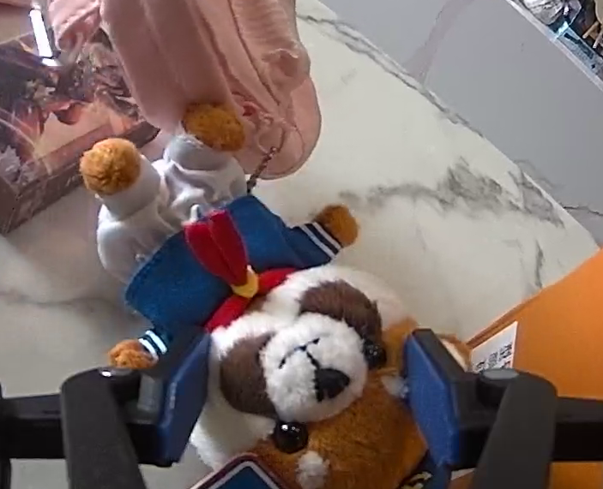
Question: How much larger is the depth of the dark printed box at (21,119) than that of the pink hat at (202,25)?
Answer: 3.1 centimeters

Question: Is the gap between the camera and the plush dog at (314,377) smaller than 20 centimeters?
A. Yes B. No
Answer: A

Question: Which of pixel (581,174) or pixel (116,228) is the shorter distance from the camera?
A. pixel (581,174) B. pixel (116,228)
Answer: B

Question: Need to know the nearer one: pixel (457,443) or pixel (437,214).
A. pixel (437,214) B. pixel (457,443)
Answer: B

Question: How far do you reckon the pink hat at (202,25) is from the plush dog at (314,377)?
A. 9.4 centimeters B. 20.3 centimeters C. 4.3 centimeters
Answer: A

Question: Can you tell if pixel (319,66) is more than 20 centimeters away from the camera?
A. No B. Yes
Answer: B

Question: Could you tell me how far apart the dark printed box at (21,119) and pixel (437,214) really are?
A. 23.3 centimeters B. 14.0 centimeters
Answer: A

